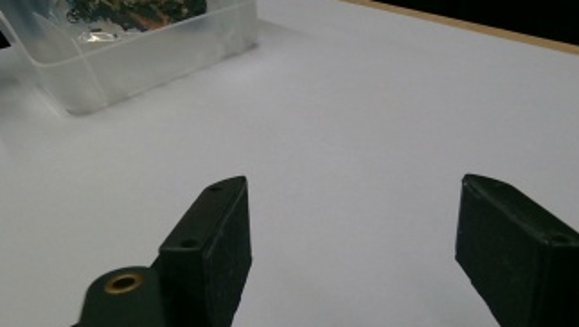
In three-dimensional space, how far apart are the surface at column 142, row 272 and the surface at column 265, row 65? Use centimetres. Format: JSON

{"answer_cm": 36}

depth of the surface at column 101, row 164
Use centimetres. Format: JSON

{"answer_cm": 30}

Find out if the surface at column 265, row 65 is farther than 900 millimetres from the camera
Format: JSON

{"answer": false}

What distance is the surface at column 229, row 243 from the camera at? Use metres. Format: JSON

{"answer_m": 0.08}

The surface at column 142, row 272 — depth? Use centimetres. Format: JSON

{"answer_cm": 7}

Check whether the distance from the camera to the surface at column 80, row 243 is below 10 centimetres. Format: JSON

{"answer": false}

